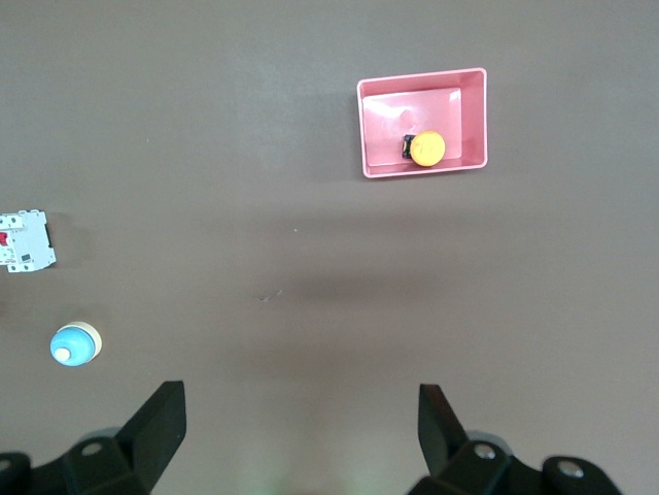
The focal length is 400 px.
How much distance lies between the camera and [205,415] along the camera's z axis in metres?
0.627

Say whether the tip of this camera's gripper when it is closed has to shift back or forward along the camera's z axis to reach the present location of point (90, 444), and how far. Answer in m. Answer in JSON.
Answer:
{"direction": "back", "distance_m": 0.057}

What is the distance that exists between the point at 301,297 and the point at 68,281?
1.120 feet

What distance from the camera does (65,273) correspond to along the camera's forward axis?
57.4 centimetres

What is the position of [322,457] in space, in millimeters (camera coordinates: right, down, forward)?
(-15, 337, 643)

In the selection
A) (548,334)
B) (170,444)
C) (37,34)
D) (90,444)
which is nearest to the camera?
(90,444)

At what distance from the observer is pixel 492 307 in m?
0.576

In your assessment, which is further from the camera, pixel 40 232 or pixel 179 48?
pixel 40 232

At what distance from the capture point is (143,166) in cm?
53.6

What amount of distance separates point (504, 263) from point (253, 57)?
1.427 feet

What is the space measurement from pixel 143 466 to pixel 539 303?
22.79 inches

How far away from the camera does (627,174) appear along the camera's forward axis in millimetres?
528

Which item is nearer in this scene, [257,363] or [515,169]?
[515,169]

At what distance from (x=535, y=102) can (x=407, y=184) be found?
192mm

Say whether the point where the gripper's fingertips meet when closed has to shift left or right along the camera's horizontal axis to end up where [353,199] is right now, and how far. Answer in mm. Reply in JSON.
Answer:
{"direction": "right", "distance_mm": 40}

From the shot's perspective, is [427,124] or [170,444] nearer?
[170,444]

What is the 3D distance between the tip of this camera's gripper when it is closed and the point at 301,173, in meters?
0.406

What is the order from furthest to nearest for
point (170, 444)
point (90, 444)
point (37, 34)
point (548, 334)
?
point (548, 334)
point (37, 34)
point (170, 444)
point (90, 444)

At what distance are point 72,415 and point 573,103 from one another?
86.5 centimetres

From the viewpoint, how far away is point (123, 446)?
0.371ft

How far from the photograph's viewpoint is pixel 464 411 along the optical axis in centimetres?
61.7

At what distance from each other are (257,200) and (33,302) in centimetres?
37.4

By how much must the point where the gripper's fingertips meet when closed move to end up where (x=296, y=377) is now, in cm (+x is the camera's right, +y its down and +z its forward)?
(-4.4, 13.7, 44.5)

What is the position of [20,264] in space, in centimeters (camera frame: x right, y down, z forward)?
(-40.4, 2.0, 51.0)

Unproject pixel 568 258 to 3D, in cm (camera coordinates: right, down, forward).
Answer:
(33.3, 1.3, 55.7)

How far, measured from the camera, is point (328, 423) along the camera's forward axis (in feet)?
2.058

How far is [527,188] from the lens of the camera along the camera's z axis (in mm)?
535
